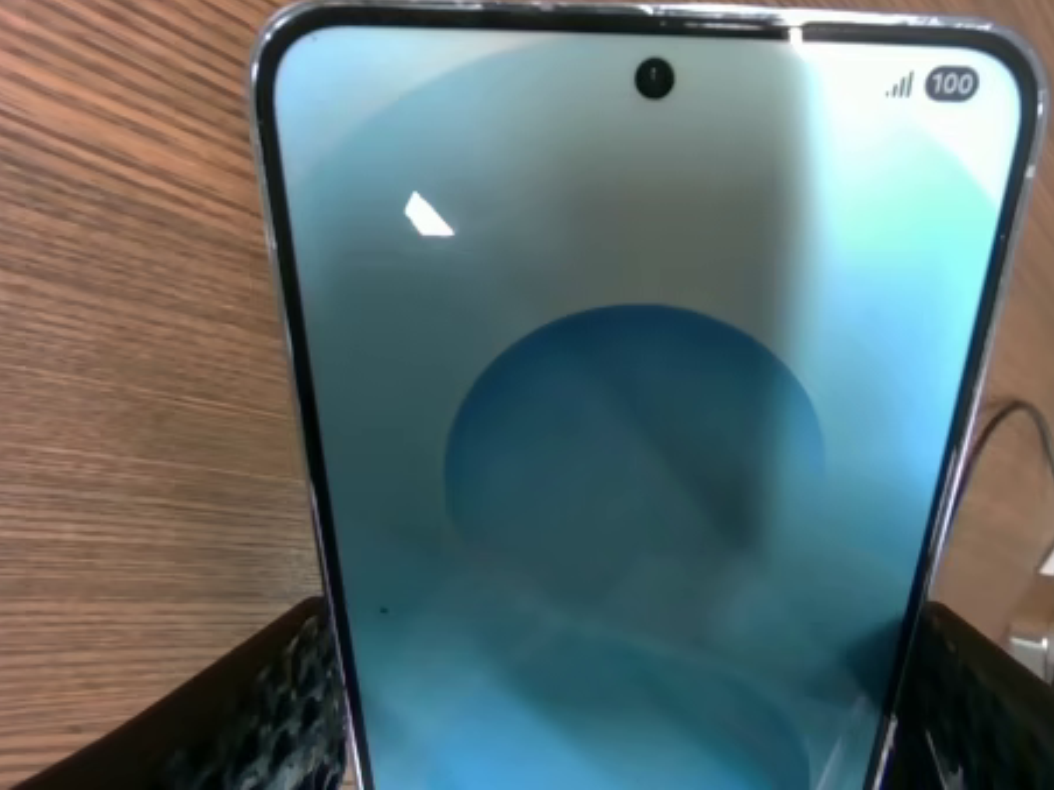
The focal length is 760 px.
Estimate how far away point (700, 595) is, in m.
0.079
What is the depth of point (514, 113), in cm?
6.2
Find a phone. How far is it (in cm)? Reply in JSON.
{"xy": [640, 217], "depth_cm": 6.5}
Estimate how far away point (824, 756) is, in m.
0.090
